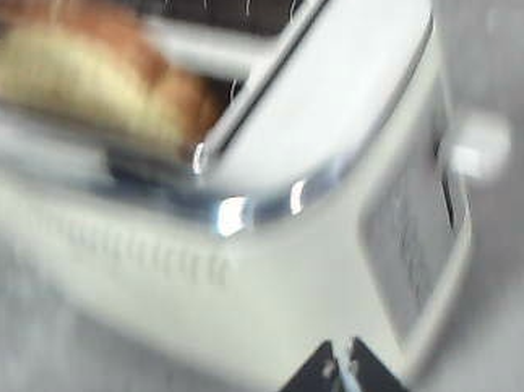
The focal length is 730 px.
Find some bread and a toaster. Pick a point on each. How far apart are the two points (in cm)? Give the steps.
Bread: at (75, 57), depth ≈ 26.9 cm
Toaster: at (309, 227), depth ≈ 25.9 cm
Gap across the image ≈ 10.6 cm
Depth gap = 26.9 − 25.9 = 1.0 cm
Total distance = √(gap across the image² + depth gap²) = √(10.6² + 1.0²) = 10.6 cm
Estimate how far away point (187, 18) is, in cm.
33.4
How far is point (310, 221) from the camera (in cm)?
25.7
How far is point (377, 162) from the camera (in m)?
0.272
